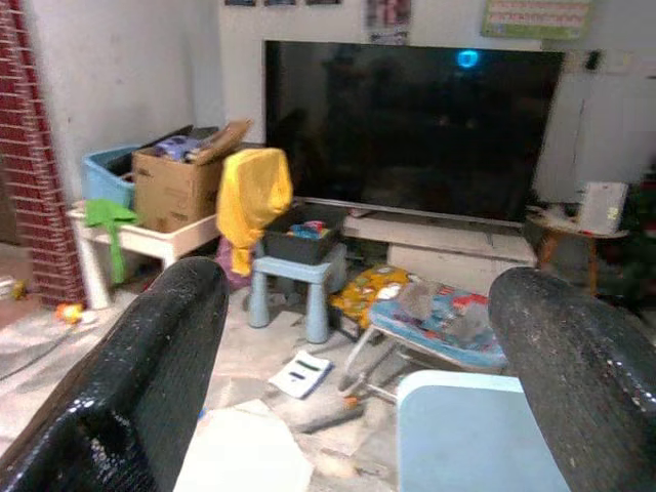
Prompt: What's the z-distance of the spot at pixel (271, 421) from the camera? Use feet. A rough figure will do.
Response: approx. 4 feet

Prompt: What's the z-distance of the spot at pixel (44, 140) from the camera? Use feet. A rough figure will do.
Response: approx. 4 feet

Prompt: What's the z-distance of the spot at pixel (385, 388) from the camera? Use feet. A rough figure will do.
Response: approx. 4 feet

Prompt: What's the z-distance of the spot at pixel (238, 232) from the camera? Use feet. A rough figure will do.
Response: approx. 4 feet

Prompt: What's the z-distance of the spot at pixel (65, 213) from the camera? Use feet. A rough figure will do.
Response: approx. 5 feet

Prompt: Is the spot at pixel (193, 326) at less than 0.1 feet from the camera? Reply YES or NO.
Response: NO

